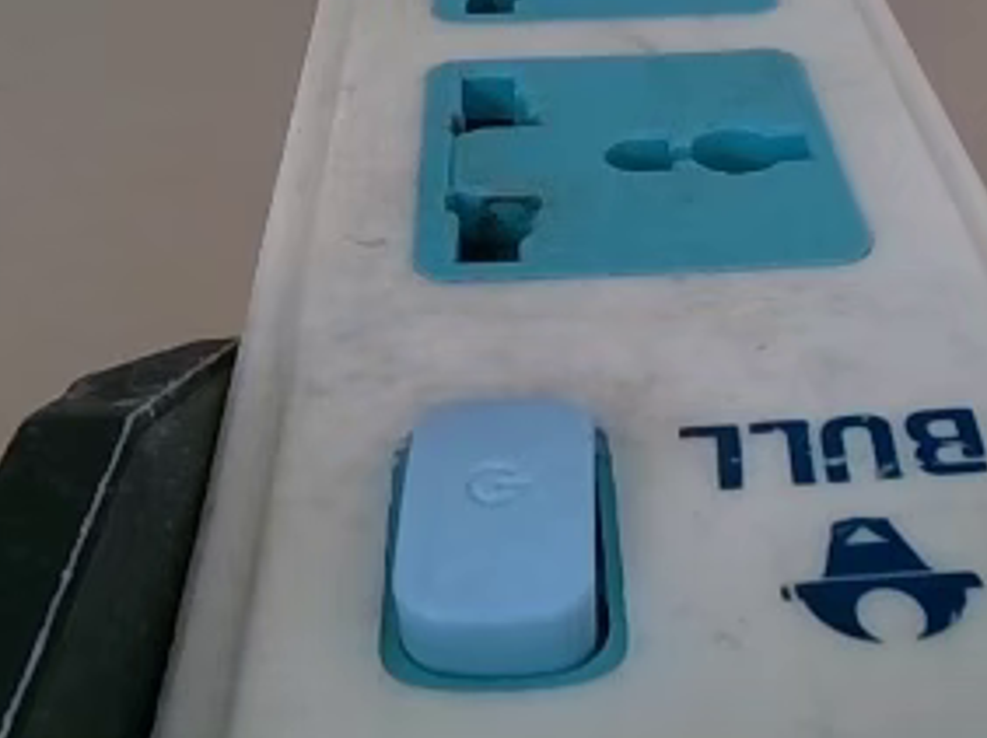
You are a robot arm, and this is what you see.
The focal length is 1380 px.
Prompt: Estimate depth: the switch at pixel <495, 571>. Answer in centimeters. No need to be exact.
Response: 7 centimeters

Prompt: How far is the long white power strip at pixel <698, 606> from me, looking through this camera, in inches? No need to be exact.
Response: 3 inches

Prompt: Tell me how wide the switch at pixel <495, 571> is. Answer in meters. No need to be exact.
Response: 0.01 meters

